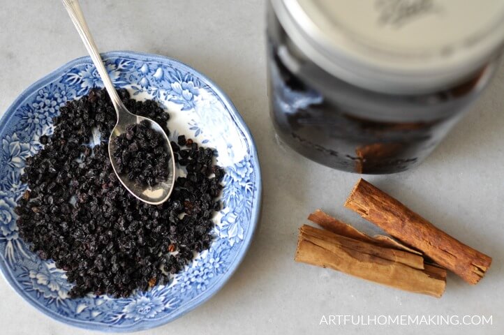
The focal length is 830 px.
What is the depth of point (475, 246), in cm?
42.9
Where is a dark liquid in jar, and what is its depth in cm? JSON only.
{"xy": [356, 113], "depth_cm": 33.4}
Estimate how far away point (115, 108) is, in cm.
43.4
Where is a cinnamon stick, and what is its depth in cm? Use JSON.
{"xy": [367, 264], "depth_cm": 41.5}
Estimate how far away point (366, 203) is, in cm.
41.5
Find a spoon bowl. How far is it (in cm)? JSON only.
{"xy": [130, 185], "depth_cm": 42.5}
